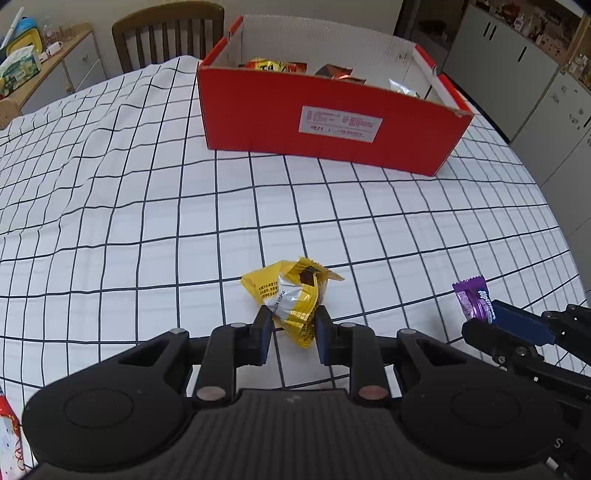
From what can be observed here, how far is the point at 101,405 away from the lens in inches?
1.82

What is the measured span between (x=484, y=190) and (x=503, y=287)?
149 mm

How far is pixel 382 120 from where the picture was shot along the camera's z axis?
24.3 centimetres

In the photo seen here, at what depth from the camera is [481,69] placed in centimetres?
149.1

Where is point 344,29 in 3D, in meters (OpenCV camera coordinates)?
(0.078, -0.325, 0.316)

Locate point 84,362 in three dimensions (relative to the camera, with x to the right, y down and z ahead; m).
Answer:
(-0.179, 0.100, 0.172)

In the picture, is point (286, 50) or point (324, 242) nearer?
point (324, 242)

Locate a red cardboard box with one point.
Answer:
(332, 125)

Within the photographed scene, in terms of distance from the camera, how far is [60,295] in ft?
0.635

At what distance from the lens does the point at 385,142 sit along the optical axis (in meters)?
0.271

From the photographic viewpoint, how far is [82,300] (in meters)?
0.196

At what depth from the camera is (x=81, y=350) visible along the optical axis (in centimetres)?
17.6

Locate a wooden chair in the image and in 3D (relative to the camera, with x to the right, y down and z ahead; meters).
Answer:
(168, 33), at (-0.473, -0.814, 0.742)

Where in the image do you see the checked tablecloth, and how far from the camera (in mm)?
[147,221], 244 mm

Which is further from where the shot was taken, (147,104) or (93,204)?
(147,104)

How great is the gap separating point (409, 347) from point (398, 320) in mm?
157

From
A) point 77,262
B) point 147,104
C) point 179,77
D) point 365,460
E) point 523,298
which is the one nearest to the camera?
point 365,460

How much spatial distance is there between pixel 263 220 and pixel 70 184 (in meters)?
0.255

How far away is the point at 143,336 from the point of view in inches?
7.65

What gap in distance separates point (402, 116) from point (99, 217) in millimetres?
326

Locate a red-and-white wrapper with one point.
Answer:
(7, 435)
